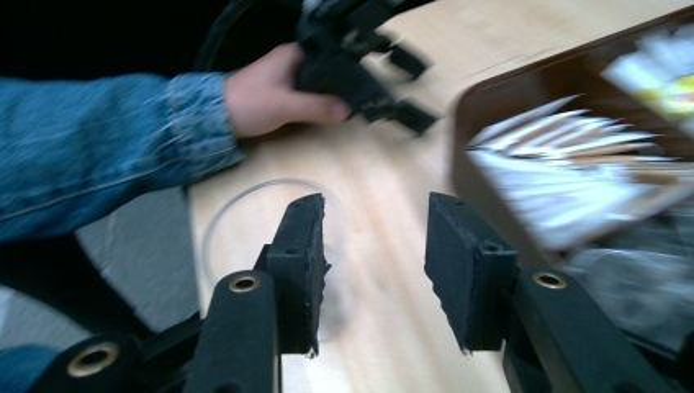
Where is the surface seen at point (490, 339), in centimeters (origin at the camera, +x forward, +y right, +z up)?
(7.6, 3.1, -3.1)

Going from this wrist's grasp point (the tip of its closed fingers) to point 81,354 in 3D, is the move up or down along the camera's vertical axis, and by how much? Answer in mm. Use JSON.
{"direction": "down", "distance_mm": 19}

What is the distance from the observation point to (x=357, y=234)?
0.846ft

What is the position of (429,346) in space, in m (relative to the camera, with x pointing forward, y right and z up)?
(0.207, 0.049, -0.088)

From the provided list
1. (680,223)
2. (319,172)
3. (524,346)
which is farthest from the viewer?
(319,172)

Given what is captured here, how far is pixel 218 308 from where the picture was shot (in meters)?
0.060

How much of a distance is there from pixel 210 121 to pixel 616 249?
0.278 meters

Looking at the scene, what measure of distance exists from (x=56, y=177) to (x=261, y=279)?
272 mm

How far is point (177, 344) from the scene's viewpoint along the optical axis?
0.065 meters

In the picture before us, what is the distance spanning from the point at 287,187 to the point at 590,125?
0.225 metres

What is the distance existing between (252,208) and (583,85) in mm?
272

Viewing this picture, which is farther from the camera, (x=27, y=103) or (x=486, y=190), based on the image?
(x=27, y=103)

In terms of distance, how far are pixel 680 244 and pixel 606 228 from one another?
0.033 meters

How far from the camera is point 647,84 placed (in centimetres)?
24.0

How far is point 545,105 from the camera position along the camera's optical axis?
0.250 metres

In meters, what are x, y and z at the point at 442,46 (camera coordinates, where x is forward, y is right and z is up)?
(0.374, 0.102, 0.158)

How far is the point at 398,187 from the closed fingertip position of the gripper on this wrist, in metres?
0.168

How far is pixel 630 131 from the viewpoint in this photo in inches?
9.19

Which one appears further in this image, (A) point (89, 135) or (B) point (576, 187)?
(A) point (89, 135)

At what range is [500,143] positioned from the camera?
0.240 m

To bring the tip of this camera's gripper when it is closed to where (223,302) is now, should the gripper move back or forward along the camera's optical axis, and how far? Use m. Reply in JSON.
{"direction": "back", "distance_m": 0.051}

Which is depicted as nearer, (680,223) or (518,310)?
(518,310)

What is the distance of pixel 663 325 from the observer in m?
0.160

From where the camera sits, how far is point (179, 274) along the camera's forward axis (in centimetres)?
117.3

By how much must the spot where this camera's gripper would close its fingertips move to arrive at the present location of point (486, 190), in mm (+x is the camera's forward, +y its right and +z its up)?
(92, 72, 10)

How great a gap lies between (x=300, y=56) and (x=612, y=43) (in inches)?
9.05

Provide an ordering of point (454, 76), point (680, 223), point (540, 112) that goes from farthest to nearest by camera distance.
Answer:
point (454, 76) > point (540, 112) > point (680, 223)
